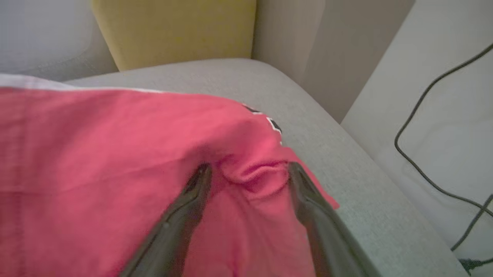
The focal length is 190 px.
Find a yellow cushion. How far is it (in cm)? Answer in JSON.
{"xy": [160, 32], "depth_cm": 33.5}
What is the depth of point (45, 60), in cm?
34.0
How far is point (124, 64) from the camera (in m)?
0.371
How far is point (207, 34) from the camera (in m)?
0.373
